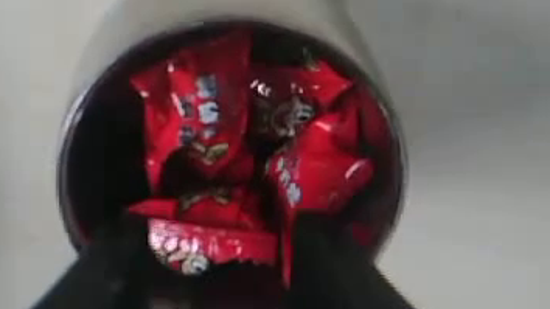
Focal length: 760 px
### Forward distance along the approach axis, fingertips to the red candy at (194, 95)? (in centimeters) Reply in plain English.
The gripper's remaining advance to be level with the red candy at (194, 95) is 3 centimeters.

